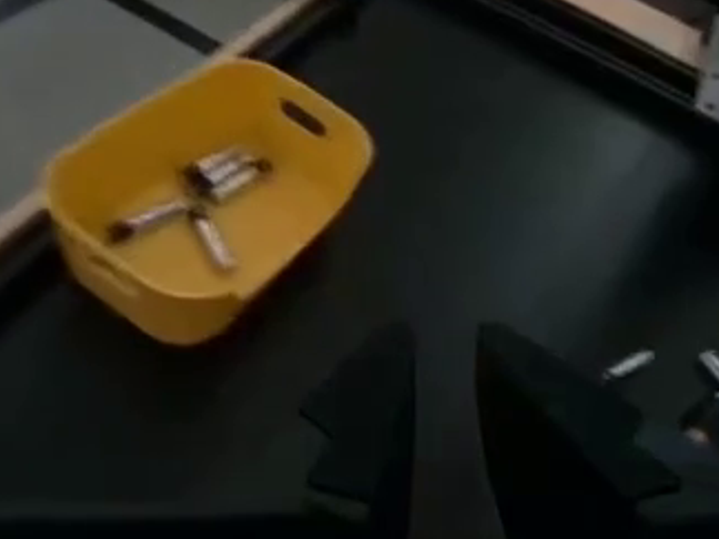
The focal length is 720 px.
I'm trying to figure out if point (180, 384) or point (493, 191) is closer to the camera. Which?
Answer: From the camera's viewpoint, the closer of point (180, 384) and point (493, 191) is point (180, 384).
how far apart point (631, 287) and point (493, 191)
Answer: As the crow flies, point (631, 287) to point (493, 191) is 10.7 cm.
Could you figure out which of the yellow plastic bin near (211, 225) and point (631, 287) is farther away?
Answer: For the yellow plastic bin near (211, 225) versus point (631, 287), the deeper object is point (631, 287).
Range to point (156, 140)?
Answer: From the lens, point (156, 140) is about 38.2 cm away.
